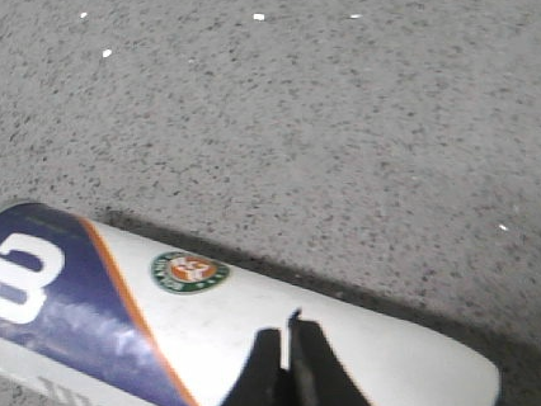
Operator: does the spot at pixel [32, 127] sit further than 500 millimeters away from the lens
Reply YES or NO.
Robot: NO
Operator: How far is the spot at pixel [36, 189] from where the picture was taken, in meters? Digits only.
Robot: 0.33
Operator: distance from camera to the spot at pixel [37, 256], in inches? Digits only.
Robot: 9
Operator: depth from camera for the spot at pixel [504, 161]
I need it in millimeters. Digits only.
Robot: 268
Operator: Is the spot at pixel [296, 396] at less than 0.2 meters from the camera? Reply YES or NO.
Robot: YES
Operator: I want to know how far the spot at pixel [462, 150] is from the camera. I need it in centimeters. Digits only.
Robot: 28
